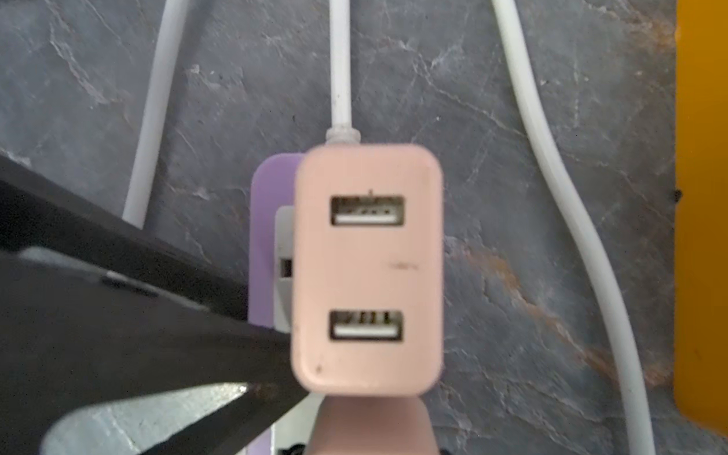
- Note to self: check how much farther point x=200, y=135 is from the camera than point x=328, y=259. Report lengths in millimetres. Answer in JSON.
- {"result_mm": 83}
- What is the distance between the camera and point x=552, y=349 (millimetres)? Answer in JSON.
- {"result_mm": 135}
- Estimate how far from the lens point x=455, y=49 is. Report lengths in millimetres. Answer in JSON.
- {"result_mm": 148}
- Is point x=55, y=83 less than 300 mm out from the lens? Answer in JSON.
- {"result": true}
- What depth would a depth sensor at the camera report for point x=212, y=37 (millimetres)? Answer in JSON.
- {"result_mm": 152}
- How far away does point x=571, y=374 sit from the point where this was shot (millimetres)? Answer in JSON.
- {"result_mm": 134}
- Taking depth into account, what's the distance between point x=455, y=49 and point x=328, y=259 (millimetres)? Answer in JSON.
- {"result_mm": 112}
